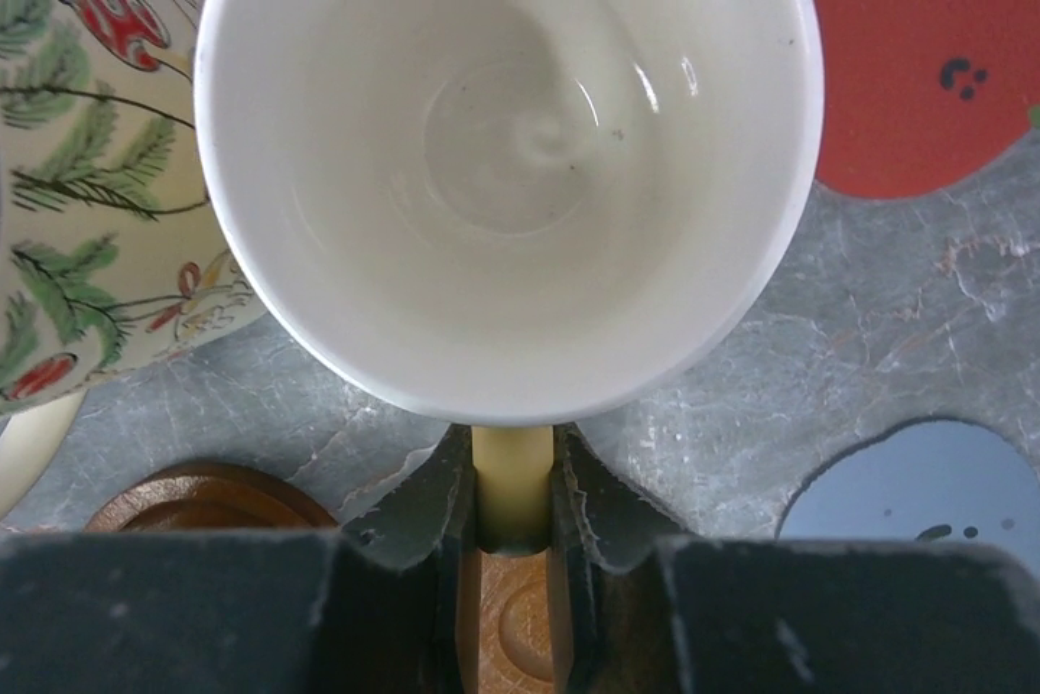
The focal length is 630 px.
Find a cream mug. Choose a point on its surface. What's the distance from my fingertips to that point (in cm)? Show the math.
Where the fingertips would meet: at (516, 419), depth ≈ 15.0 cm
Cream mug: at (510, 172), depth ≈ 12.1 cm
Ahead = object depth - fingertip depth = 12.1 - 15.0 = -2.9 cm
Right of the fingertips ≈ -0.1 cm
Down from the fingertips ≈ -5.1 cm
Straight-line distance = sqrt(ahead^2 + right^2 + down^2) = sqrt((-2.9)^2 + (-0.1)^2 + (-5.1)^2) = 5.9 cm
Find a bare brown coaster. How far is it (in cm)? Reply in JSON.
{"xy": [200, 495], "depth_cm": 20.8}
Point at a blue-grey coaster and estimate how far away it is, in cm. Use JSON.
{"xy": [936, 485], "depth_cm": 19.5}
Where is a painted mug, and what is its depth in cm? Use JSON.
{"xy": [81, 278], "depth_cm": 9.5}
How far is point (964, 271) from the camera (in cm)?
18.3
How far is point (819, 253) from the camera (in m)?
0.186
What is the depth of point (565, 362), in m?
0.093
